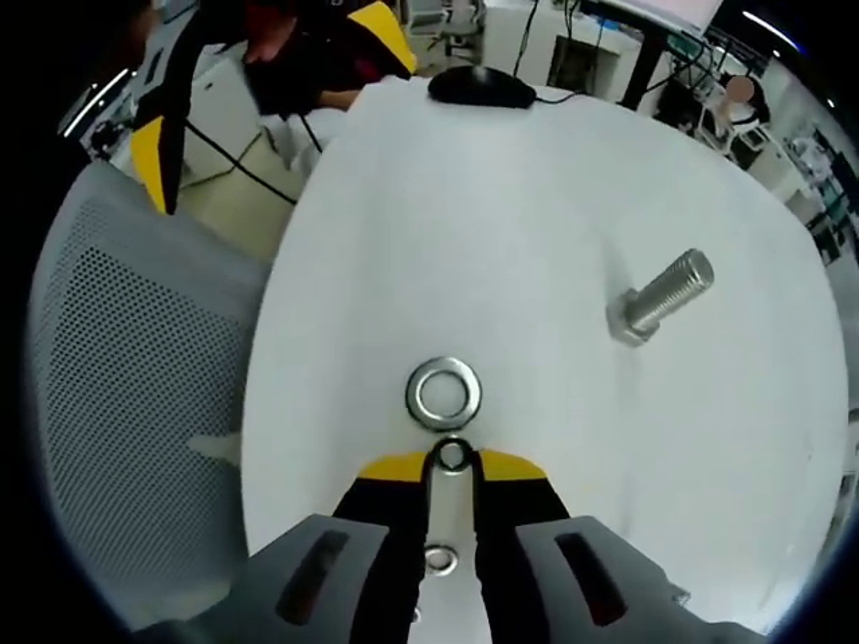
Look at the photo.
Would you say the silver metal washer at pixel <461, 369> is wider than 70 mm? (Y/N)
N
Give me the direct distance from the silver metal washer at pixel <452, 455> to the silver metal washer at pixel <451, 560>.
57 mm
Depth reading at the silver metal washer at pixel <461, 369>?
137 mm
